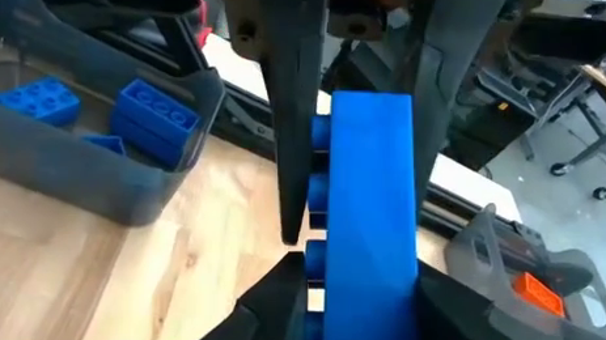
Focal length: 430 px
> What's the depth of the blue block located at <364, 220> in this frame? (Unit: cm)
9.6 cm
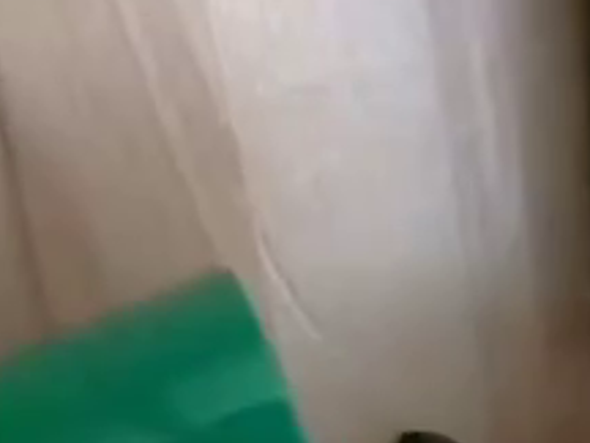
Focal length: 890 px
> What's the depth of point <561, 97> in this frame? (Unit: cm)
10.0 cm
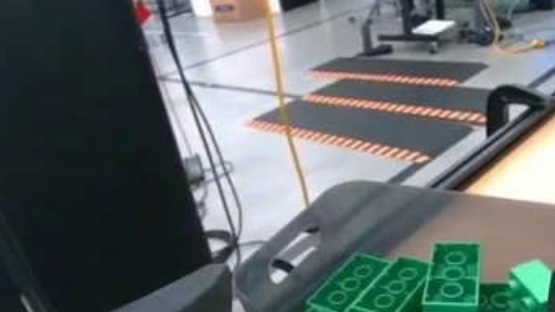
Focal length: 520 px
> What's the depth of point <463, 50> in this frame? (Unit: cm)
374.2 cm
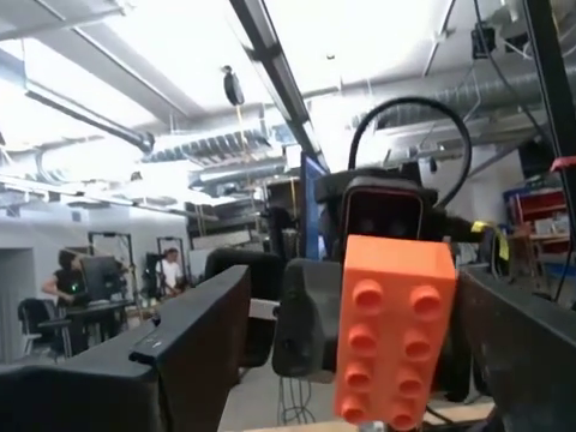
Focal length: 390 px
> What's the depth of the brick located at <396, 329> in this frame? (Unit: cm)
11.4 cm
